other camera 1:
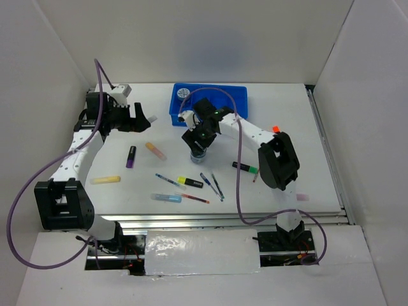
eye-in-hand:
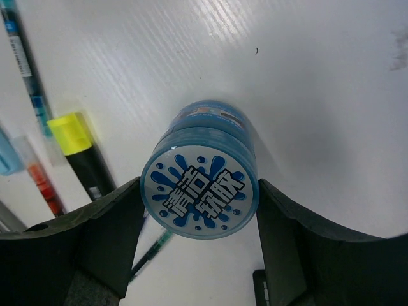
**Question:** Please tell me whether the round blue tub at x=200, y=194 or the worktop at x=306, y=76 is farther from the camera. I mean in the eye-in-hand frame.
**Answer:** worktop

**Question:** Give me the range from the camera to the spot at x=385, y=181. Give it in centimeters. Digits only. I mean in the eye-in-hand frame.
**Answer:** 20.2

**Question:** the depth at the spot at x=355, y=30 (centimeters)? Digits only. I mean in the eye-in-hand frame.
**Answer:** 16.5

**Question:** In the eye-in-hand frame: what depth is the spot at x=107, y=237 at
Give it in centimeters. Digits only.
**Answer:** 9.4

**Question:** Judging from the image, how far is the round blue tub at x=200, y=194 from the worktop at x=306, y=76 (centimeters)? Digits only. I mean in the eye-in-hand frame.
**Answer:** 11.9

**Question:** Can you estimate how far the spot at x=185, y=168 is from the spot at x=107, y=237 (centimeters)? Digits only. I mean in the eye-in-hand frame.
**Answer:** 4.5

